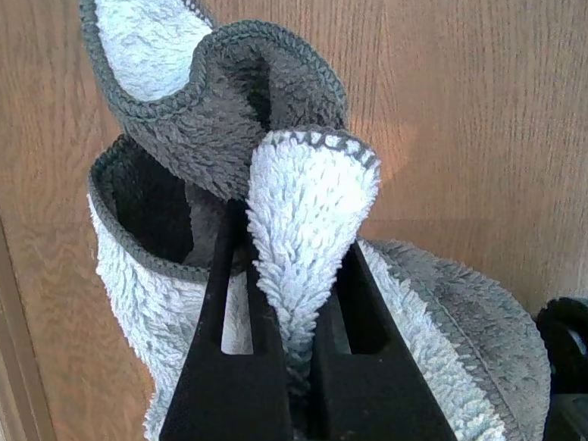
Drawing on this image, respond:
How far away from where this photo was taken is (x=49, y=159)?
1.465ft

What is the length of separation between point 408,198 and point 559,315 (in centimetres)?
19.2

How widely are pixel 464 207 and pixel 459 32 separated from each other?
166 mm

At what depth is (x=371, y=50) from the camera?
1.464 ft

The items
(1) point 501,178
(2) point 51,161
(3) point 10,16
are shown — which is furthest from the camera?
(1) point 501,178

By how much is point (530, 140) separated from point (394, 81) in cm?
14.4

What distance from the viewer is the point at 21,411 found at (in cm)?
50.8

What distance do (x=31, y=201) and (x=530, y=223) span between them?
0.50 meters

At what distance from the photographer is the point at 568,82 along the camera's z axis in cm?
47.3

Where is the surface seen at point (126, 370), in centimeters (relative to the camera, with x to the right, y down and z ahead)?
(-19.6, 17.5, 55.7)

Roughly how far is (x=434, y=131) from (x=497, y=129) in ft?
0.19

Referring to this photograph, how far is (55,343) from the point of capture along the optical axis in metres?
0.53

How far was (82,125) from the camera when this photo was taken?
439 mm

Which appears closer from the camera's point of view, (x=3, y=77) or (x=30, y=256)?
(x=3, y=77)

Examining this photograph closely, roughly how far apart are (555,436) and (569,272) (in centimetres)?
23.8

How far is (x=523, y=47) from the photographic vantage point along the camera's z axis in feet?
1.50

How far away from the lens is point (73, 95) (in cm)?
42.7

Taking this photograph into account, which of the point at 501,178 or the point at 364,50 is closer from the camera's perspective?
the point at 364,50

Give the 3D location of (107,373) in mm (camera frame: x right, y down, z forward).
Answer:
(-219, 180, 556)

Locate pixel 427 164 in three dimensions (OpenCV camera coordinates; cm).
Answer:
(12.6, -5.4, 49.4)

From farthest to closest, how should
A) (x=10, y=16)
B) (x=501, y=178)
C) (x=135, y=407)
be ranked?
(x=135, y=407)
(x=501, y=178)
(x=10, y=16)

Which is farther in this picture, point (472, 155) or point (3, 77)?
point (472, 155)

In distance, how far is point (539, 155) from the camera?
1.641 feet
